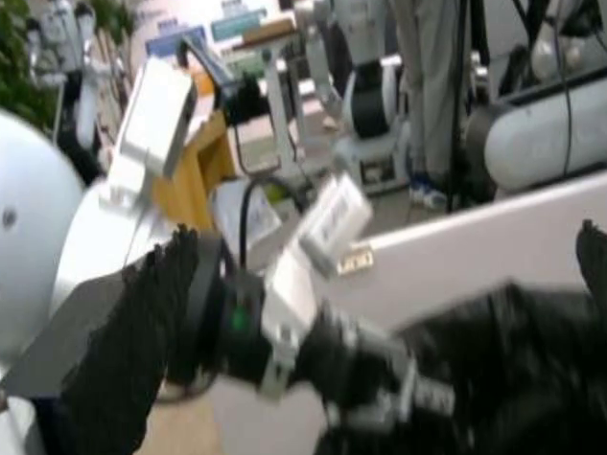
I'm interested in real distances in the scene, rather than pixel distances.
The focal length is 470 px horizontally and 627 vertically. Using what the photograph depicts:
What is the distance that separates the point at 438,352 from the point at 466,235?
0.865ft

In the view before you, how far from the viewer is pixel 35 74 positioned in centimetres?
302.7

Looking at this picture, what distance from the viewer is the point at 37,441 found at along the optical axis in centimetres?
7.2

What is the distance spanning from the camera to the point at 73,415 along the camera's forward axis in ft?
0.246

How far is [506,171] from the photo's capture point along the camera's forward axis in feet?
3.402

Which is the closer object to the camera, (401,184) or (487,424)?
(487,424)

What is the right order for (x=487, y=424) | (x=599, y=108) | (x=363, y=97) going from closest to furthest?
(x=487, y=424) < (x=599, y=108) < (x=363, y=97)

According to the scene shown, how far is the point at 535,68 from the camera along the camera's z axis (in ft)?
4.584

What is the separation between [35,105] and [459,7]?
8.112 feet

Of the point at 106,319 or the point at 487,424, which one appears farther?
the point at 487,424

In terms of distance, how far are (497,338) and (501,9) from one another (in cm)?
215.8

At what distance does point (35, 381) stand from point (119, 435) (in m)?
0.018

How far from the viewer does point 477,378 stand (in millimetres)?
309

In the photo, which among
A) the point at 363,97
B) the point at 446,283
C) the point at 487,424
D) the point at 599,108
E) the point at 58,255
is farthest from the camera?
the point at 363,97

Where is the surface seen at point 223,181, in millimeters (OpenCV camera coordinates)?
(-356, -158, 2203)

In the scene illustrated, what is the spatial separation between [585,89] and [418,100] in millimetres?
881

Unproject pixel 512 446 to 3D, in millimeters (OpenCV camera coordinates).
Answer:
(139, 110, 294)

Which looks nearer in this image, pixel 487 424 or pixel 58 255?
pixel 58 255

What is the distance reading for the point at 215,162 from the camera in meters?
2.319

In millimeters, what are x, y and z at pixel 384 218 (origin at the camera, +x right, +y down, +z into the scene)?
(354, -28, 2002)

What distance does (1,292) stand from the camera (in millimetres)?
233

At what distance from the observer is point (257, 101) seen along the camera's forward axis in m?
2.896

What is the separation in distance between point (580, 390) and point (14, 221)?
1.092 ft
